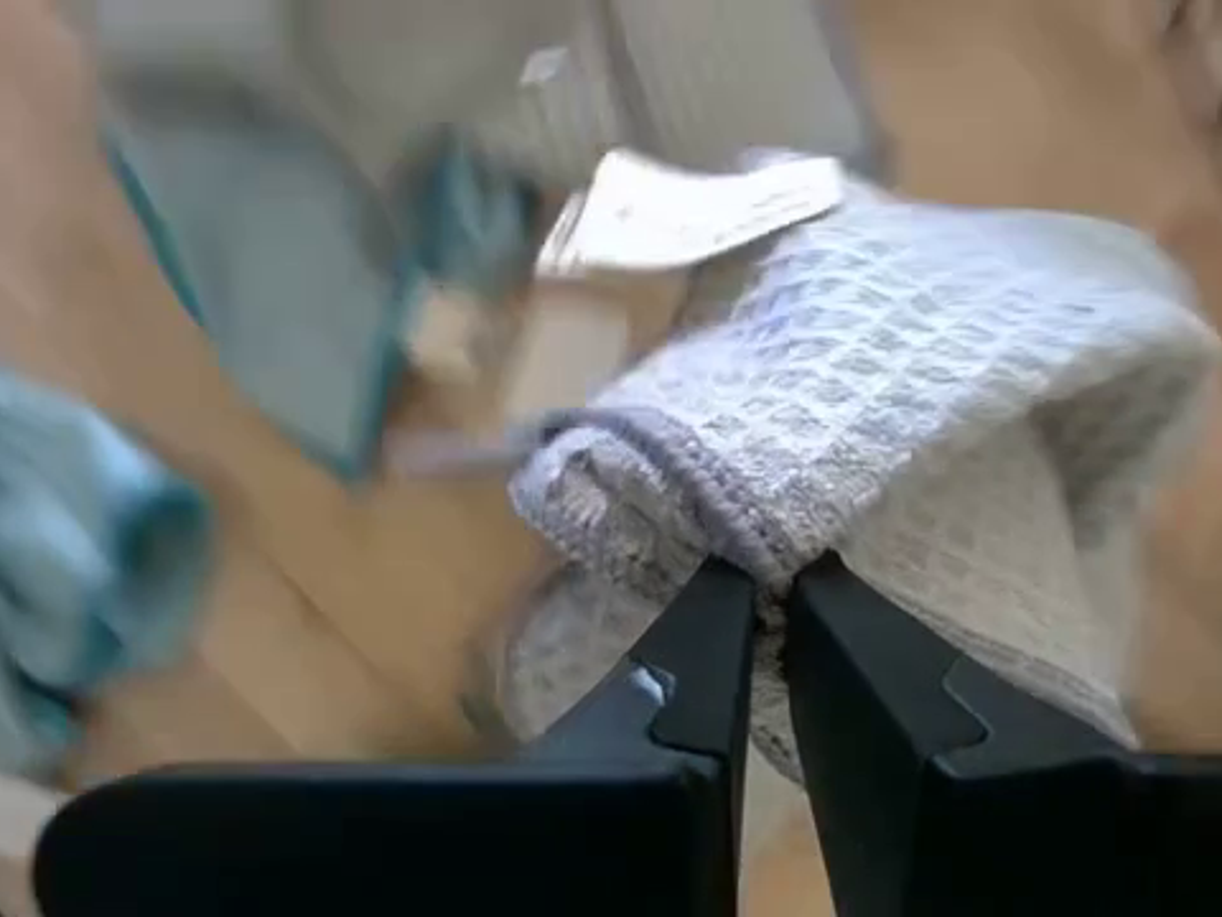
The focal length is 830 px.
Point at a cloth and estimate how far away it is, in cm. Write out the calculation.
Position in the image: (49, 523)
Opposite edges: (52, 393), (52, 762)
Size in the image = 762 - 393 = 369 px
Real size ≈ 13.4 cm
Depth = focal length * real size / size in the image = 830 * 13.4 / 369 = 30.1 cm
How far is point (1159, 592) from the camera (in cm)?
26.0
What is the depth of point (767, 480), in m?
0.103
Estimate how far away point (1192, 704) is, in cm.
26.1
